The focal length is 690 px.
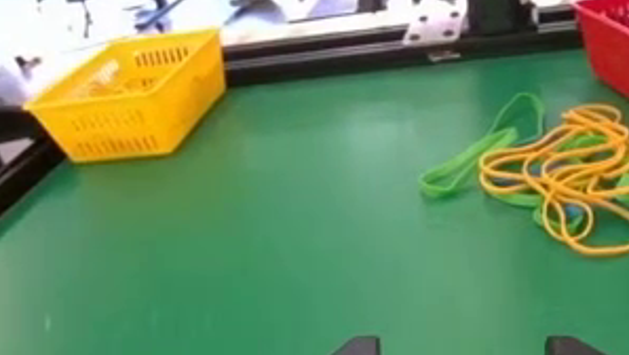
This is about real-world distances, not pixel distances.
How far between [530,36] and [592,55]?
3.40 inches

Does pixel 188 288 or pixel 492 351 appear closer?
pixel 492 351

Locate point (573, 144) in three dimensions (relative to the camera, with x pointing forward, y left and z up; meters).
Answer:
(0.394, -0.154, 0.020)

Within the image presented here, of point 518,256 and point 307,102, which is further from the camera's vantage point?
point 307,102

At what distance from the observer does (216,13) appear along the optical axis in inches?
150.41

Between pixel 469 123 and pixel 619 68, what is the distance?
0.107 metres

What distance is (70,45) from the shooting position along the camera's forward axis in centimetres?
389.5

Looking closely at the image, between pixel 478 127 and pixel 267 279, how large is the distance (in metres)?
0.195

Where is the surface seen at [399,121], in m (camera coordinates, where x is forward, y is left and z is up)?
(0.512, -0.065, 0.041)

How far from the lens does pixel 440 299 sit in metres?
0.325

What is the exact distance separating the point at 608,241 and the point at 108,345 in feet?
0.857

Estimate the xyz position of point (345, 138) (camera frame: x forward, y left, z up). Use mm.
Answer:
(511, -24, 28)

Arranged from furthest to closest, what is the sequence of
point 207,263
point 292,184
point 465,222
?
point 292,184
point 207,263
point 465,222

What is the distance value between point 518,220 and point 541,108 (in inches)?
5.23

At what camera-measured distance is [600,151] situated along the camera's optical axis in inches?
14.82

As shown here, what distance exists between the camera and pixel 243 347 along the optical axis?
1.086ft

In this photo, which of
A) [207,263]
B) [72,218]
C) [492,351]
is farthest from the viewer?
[72,218]

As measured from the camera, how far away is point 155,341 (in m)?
0.352

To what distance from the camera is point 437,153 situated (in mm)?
458

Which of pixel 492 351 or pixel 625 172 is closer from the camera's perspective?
pixel 492 351

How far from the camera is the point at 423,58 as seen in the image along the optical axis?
60.4cm

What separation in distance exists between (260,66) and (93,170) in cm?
18.0

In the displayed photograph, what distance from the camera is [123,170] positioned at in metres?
0.552
